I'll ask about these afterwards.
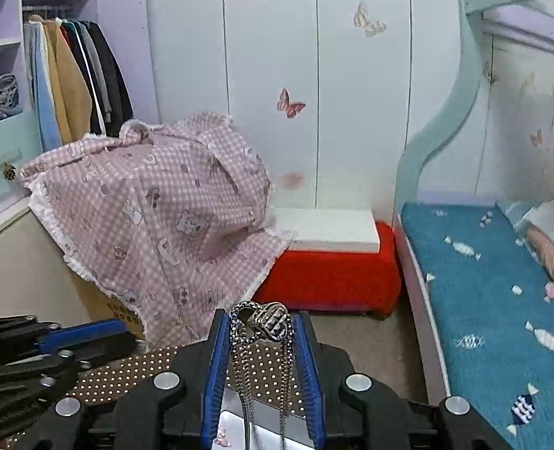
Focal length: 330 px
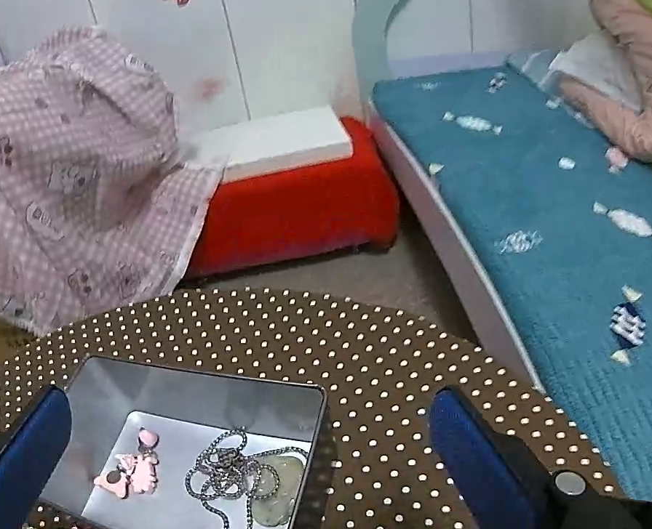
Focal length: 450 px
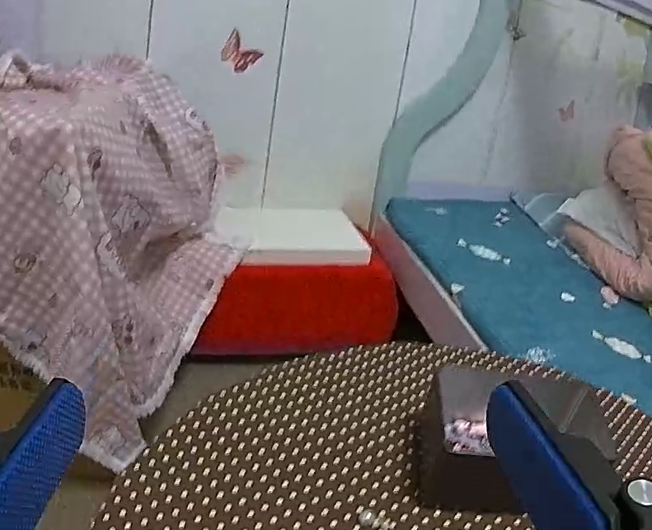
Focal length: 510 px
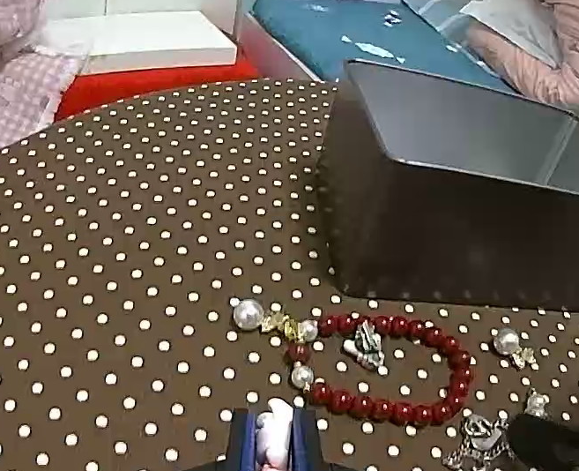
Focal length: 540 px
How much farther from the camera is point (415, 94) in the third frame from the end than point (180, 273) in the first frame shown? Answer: 35.8 cm.
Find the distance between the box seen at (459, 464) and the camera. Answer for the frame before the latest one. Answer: 31.4 cm.
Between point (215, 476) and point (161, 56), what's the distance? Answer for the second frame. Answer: 131.8 cm.
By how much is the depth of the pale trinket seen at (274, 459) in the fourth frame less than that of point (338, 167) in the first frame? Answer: 134.4 cm.
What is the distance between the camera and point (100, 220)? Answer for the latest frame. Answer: 23.2 cm.
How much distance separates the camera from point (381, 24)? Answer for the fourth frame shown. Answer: 144.8 cm.
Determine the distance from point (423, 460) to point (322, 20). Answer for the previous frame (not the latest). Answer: 134.6 cm.
